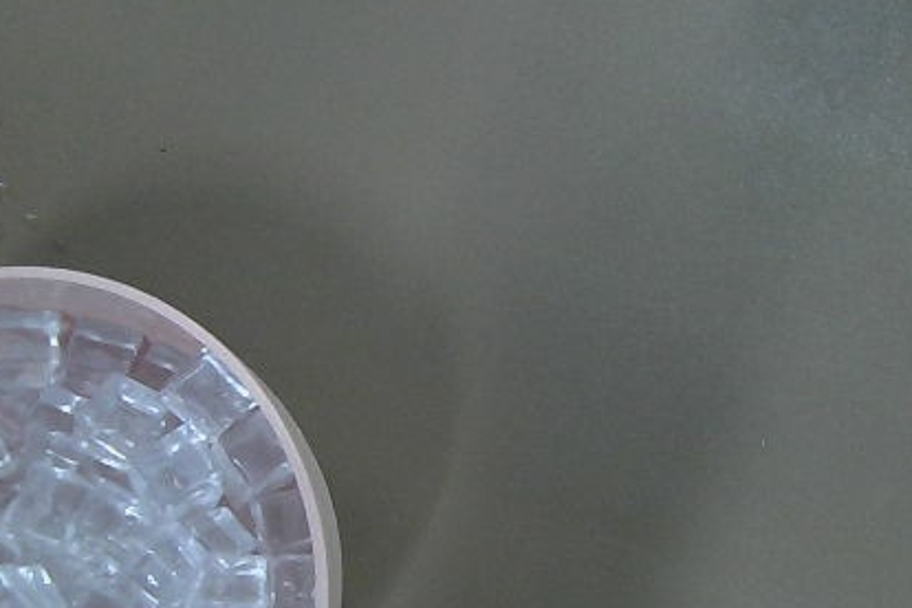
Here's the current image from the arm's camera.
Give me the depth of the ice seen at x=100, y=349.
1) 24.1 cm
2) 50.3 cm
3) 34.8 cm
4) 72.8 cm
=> 3)
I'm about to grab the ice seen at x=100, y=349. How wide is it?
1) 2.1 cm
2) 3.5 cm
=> 1)
